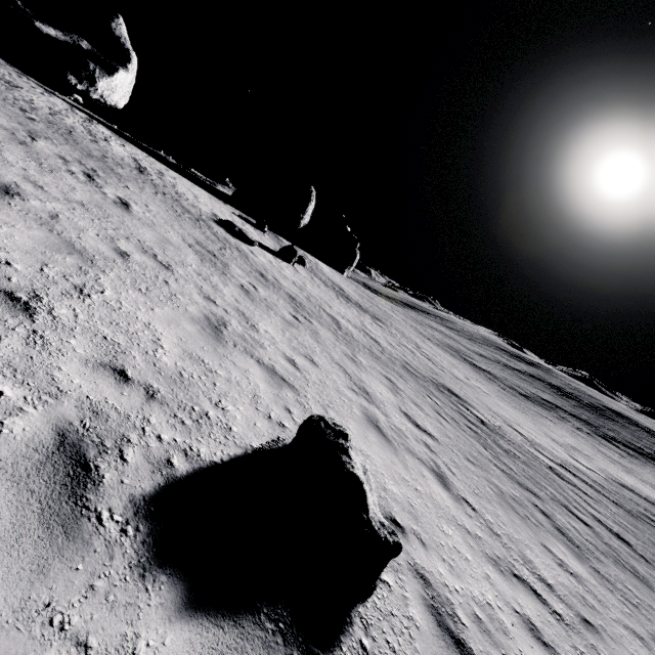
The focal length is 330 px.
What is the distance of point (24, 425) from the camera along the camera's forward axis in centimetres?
263

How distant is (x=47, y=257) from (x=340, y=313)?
15.4 m

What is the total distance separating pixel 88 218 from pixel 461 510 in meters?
9.83

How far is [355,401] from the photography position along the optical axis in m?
7.98

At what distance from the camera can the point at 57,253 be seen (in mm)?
5133

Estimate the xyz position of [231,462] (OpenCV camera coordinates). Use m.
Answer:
(-1.08, 1.52, 3.71)

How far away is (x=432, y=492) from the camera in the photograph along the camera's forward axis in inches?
247

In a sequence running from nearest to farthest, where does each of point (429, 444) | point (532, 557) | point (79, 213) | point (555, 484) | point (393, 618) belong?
point (393, 618) → point (532, 557) → point (79, 213) → point (429, 444) → point (555, 484)

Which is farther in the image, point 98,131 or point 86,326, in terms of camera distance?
point 98,131

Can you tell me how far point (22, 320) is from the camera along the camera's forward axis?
3529 millimetres

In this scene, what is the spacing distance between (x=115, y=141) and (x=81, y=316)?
67.0 ft

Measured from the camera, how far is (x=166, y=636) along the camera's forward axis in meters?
2.07

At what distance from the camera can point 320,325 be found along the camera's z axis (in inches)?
512

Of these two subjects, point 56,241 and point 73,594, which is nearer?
point 73,594

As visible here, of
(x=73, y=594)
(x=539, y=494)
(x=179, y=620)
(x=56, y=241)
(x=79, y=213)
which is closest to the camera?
(x=73, y=594)

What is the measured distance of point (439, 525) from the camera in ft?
17.7

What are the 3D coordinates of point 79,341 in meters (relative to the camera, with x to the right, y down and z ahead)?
(-2.90, 0.16, 3.82)

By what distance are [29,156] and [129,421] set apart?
8.81 m

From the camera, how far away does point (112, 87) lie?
6844mm

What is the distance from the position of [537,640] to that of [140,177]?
747 inches

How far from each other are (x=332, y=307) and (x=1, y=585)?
17.9 meters

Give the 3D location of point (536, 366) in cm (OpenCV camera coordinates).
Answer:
(3864, 728, 6047)

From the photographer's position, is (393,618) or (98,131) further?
(98,131)
